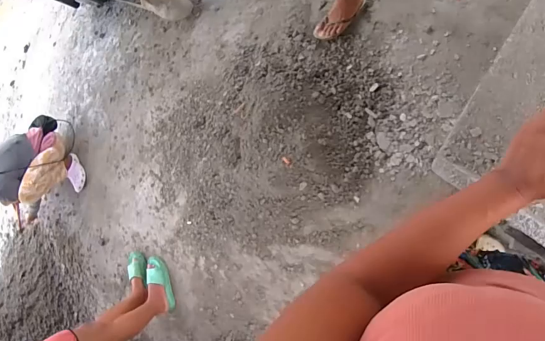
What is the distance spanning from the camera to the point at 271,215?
142.7 centimetres

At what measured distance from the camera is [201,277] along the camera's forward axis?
1600mm

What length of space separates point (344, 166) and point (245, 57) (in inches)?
25.14

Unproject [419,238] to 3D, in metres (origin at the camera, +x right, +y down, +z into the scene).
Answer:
(0.152, 0.069, 0.376)

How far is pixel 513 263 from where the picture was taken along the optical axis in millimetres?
376

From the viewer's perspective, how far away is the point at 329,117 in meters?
1.373

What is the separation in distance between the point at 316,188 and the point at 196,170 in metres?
0.548

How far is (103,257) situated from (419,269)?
185.5 centimetres

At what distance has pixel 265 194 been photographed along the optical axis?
4.685 ft

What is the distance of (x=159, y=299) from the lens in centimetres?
162.2

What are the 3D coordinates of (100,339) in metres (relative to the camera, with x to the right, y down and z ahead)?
(-0.660, 0.546, 1.210)

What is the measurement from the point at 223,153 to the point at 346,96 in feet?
1.726

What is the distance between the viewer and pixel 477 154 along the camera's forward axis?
0.482 meters

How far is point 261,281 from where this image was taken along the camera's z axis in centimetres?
145.2

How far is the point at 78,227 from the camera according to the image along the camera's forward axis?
199.3 centimetres

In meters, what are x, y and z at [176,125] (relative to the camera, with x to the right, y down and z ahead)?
(-0.438, -0.212, 1.715)
